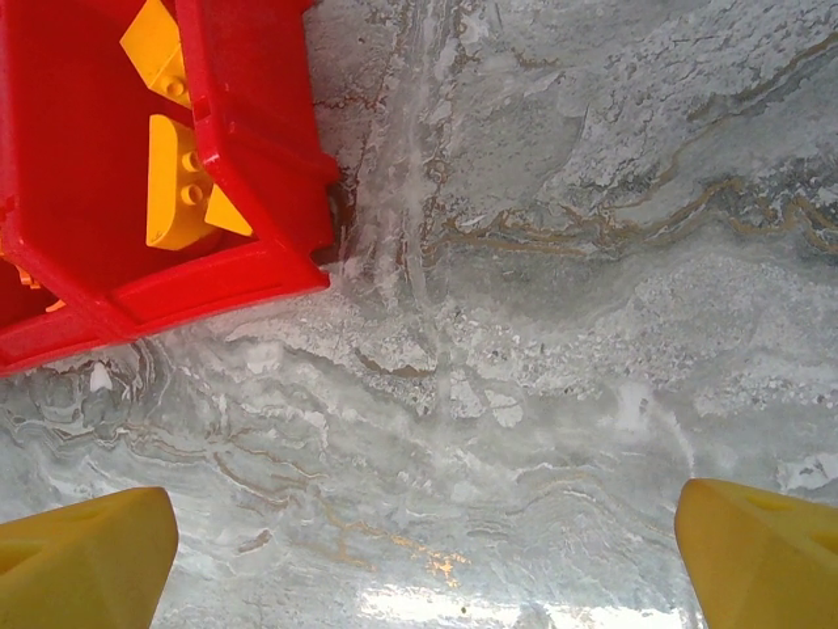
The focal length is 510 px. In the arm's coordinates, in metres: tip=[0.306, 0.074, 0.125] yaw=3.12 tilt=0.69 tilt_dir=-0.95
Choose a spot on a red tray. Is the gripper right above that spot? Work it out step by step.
Red tray: pixel (76, 105)
Spot straight below the gripper: (556, 432)
Error right in the image: about -0.196 m
Error up in the image: about 0.147 m
Image right, in the arm's axes = (cos(yaw), sin(yaw)) = (cos(3.12), sin(3.12)) = (-1.000, 0.022)
Image up, in the arm's axes = (-sin(yaw), cos(yaw)) = (-0.022, -1.000)
Move = error right * image right + error up * image up = -0.196 * (-1.000, 0.022) + 0.147 * (-0.022, -1.000) = (0.193, -0.151) m
Target = tip + move = (0.306, 0.074) + (0.193, -0.151) = (0.499, -0.077) m
Length of the move = sqrt(0.193^2 + (-0.151)^2) = 0.245 m
Lined up (within 0.02 m)? 0.245 >= 0.02, so no
